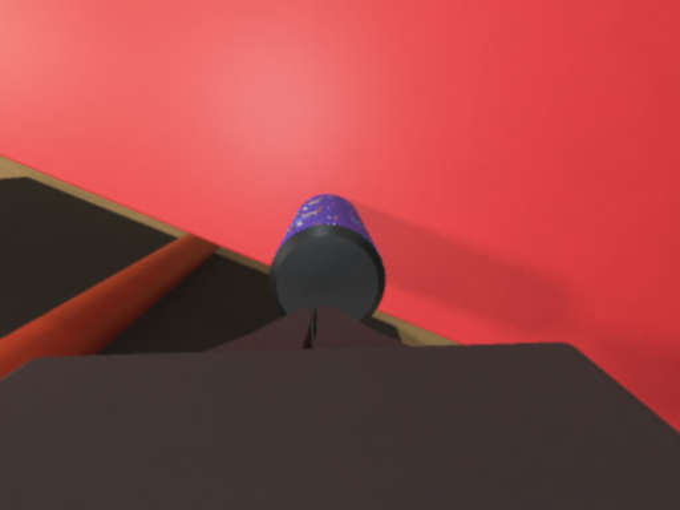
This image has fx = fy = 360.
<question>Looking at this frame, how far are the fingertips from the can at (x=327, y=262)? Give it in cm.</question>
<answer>3 cm.</answer>
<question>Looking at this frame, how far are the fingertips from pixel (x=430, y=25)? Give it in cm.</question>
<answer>23 cm.</answer>
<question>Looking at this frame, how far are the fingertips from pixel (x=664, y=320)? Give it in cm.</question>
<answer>35 cm.</answer>
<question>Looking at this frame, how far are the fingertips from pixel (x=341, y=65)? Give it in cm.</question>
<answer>20 cm.</answer>
